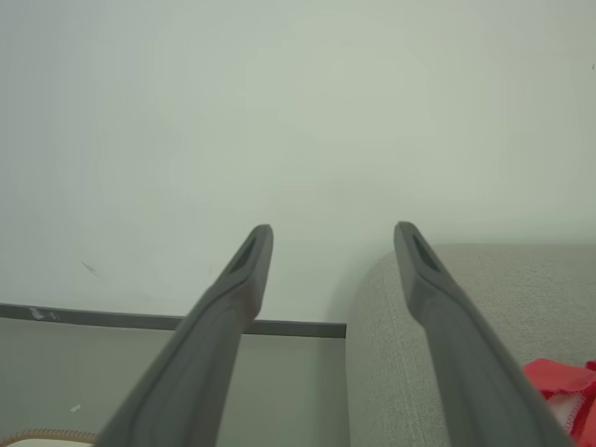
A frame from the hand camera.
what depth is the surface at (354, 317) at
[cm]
45.4 centimetres
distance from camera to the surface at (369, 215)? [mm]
521 millimetres
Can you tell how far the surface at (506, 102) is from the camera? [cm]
40.2 centimetres
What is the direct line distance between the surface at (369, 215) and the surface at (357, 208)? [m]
0.025 metres
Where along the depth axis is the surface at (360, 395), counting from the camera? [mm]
359 millimetres
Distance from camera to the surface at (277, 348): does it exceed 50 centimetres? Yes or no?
yes
